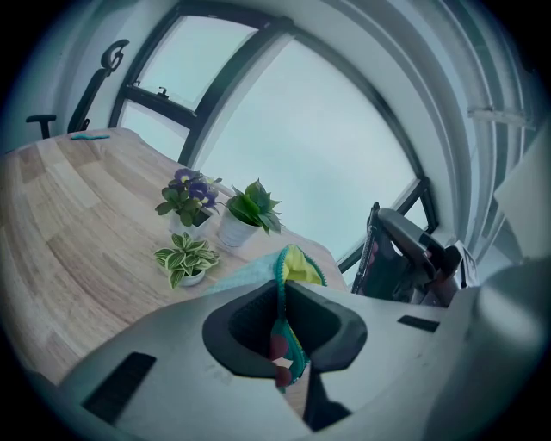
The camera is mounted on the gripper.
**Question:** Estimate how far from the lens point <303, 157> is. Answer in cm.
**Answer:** Roughly 83.0 cm from the viewpoint.

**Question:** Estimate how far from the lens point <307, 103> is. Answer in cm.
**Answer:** Roughly 65.8 cm from the viewpoint.

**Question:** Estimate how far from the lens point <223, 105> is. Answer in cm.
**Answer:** Roughly 61.9 cm from the viewpoint.

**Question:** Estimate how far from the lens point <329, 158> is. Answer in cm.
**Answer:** Roughly 83.3 cm from the viewpoint.

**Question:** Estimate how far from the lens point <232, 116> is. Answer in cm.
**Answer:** Roughly 68.5 cm from the viewpoint.

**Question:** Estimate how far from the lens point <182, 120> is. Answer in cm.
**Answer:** Roughly 59.1 cm from the viewpoint.

